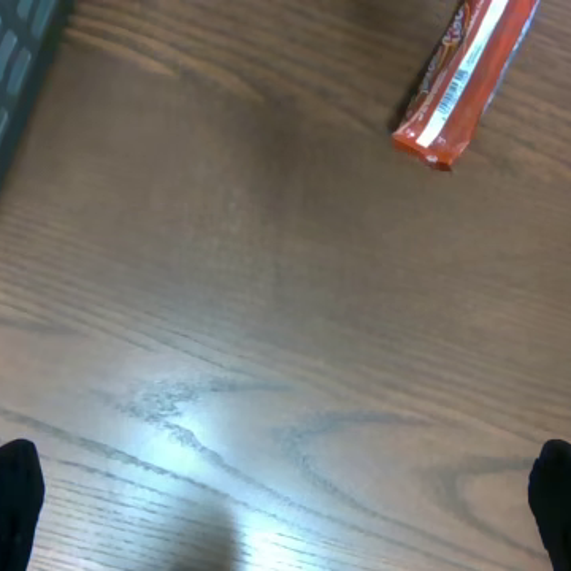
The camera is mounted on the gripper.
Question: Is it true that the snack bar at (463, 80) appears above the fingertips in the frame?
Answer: Yes.

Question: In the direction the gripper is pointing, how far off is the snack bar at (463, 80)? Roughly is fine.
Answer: 28cm.

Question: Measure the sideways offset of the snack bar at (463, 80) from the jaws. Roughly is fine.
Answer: 11cm to the right.

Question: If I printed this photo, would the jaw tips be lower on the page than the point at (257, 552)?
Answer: No.

